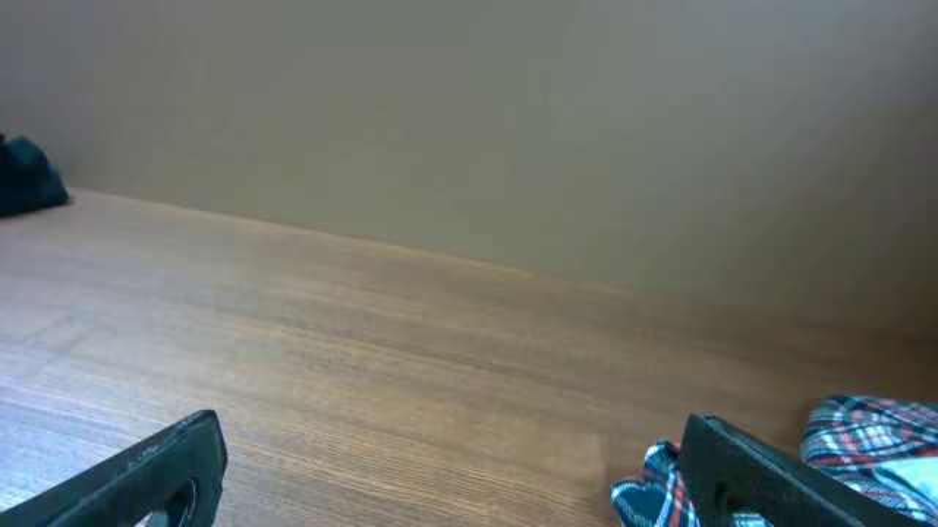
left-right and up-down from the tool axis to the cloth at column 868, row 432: right 288 mm; down 179 mm
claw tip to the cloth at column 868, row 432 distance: 387 mm
